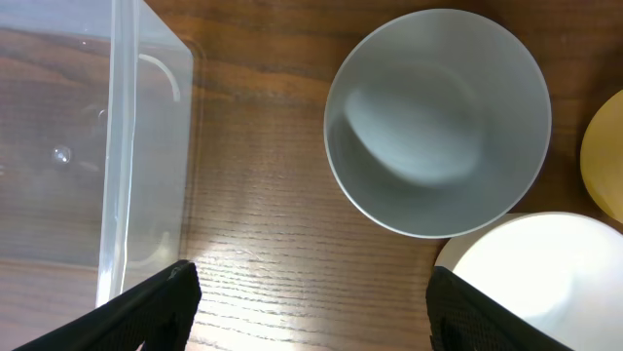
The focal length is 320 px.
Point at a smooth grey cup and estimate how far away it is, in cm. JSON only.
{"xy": [438, 112], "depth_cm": 21.1}
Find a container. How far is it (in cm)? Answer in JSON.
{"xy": [95, 61], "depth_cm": 21.1}
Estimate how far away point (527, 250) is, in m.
0.217
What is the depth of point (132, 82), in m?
0.119
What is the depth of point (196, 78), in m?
0.212
